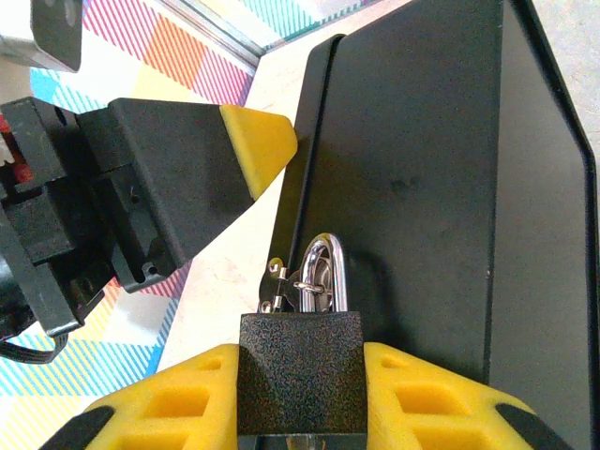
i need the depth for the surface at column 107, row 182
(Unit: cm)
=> 12.3 centimetres
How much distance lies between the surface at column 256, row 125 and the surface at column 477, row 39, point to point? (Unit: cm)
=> 7.5 centimetres
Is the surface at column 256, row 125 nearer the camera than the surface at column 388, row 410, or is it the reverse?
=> the surface at column 388, row 410
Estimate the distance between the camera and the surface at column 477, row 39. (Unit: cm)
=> 10.9 centimetres
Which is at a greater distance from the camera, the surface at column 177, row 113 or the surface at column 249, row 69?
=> the surface at column 249, row 69
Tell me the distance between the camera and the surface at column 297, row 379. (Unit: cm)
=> 7.9 centimetres
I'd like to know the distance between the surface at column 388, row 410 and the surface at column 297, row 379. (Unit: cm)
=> 2.3 centimetres
